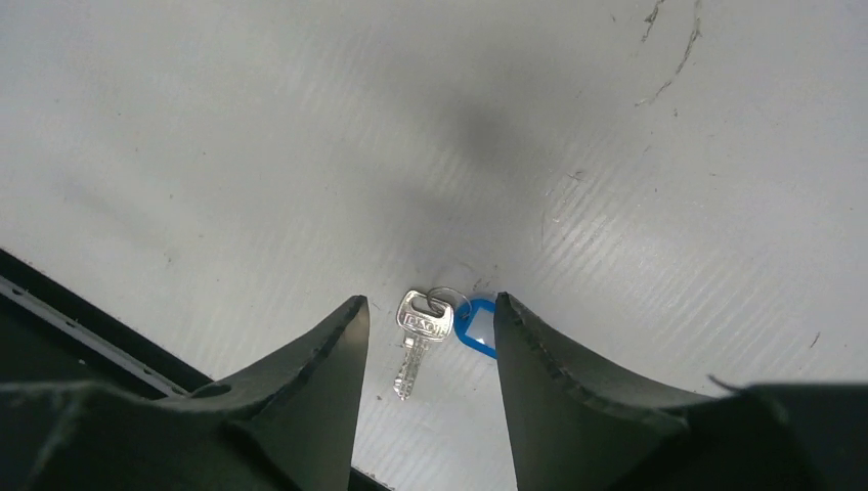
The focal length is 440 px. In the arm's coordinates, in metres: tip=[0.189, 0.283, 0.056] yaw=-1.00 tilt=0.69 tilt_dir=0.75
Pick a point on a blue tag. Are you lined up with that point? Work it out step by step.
Blue tag: pixel (479, 327)
Going straight down, the gripper lands at: (446, 271)
Gap right in the image ≈ 0.015 m
Gap up in the image ≈ -0.025 m
Image right, in the arm's axes = (cos(yaw), sin(yaw)) = (cos(-1.00), sin(-1.00)) = (0.540, -0.841)
Image up, in the arm's axes = (-sin(yaw), cos(yaw)) = (0.841, 0.540)
Move = gap right · image right + gap up · image up = 0.015 · (0.540, -0.841) + (-0.025) · (0.841, 0.540) = (-0.013, -0.026) m
New position = tip + move = (0.189, 0.283) + (-0.013, -0.026) = (0.176, 0.257) m
Length of the move = √((-0.013)² + (-0.026)²) = 0.029 m
Lined up (within 0.02 m)? 0.029 ≥ 0.02, so no
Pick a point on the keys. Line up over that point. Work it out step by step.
Keys: pixel (419, 343)
Going straight down, the gripper lands at: (446, 271)
Gap right in the image ≈ -0.012 m
Gap up in the image ≈ -0.034 m
Image right, in the arm's axes = (cos(yaw), sin(yaw)) = (cos(-1.00), sin(-1.00)) = (0.540, -0.841)
Image up, in the arm's axes = (-sin(yaw), cos(yaw)) = (0.841, 0.540)
Move = gap right · image right + gap up · image up = -0.012 · (0.540, -0.841) + (-0.034) · (0.841, 0.540) = (-0.035, -0.008) m
New position = tip + move = (0.189, 0.283) + (-0.035, -0.008) = (0.154, 0.275) m
Length of the move = √((-0.035)² + (-0.008)²) = 0.036 m
Lined up to begin with (within 0.02 m)? 0.036 ≥ 0.02, so no
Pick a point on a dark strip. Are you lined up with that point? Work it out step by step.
Dark strip: pixel (60, 307)
Going straight down, the gripper lands at: (446, 271)
Gap right in the image ≈ -0.205 m
Gap up in the image ≈ -0.029 m
Image right, in the arm's axes = (cos(yaw), sin(yaw)) = (cos(-1.00), sin(-1.00)) = (0.540, -0.841)
Image up, in the arm's axes = (-sin(yaw), cos(yaw)) = (0.841, 0.540)
Move = gap right · image right + gap up · image up = -0.205 · (0.540, -0.841) + (-0.029) · (0.841, 0.540) = (-0.135, 0.157) m
New position = tip + move = (0.189, 0.283) + (-0.135, 0.157) = (0.054, 0.440) m
Length of the move = √((-0.135)² + 0.157²) = 0.207 m
Lined up (within 0.02 m)? 0.207 ≥ 0.02, so no
